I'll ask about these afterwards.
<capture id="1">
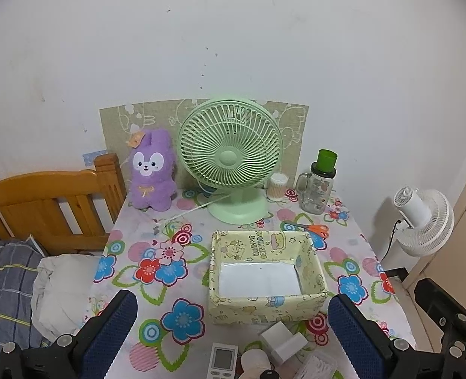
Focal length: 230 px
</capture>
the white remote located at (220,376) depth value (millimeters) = 272
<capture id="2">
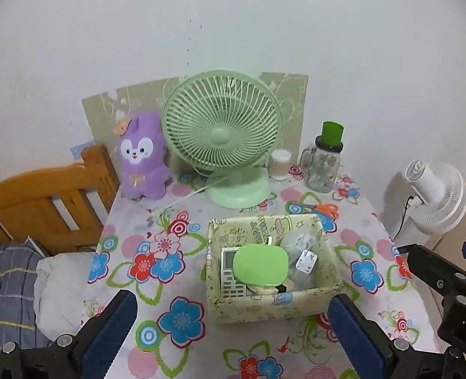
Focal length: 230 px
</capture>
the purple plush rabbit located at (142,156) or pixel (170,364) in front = pixel (170,364)
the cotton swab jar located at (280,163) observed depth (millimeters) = 608
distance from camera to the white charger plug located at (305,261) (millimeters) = 359
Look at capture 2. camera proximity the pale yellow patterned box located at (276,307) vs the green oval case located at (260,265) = pale yellow patterned box
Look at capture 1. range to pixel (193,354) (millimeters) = 316
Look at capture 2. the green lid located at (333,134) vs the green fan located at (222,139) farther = green lid
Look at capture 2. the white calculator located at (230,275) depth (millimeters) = 379
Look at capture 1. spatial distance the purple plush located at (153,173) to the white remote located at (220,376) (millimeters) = 501
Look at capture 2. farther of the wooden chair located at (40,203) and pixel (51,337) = wooden chair located at (40,203)
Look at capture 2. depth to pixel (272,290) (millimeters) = 332
